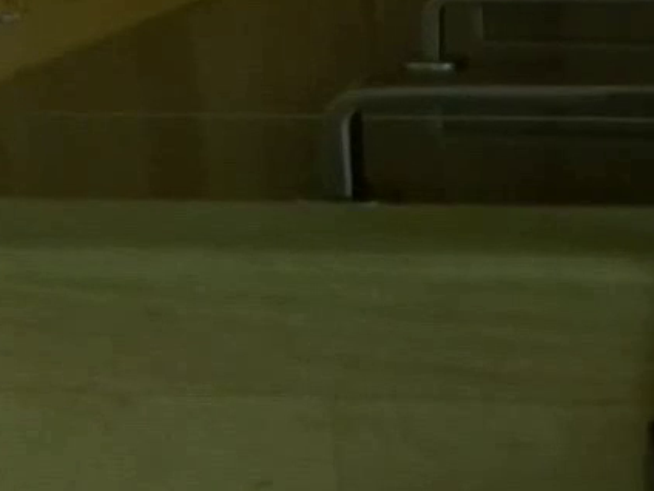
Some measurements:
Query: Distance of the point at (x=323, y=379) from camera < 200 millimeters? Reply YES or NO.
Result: YES
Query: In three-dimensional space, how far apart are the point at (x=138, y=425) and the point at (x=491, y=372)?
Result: roughly 54 millimeters
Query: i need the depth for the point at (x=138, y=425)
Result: It's about 173 millimeters away.
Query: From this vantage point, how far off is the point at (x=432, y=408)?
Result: 163 millimeters.
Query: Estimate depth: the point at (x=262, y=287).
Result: The camera is 161 millimeters from the point at (x=262, y=287).
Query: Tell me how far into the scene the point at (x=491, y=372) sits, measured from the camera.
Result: Its depth is about 159 millimeters.
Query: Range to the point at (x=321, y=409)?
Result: The depth is 166 millimeters.
